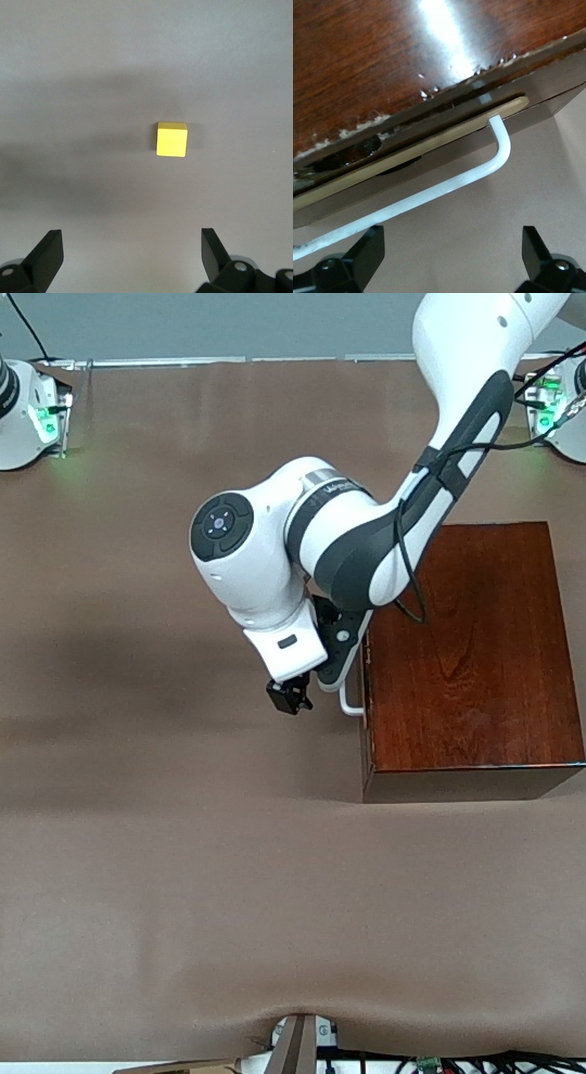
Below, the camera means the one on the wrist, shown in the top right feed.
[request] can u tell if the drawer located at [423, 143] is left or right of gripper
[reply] left
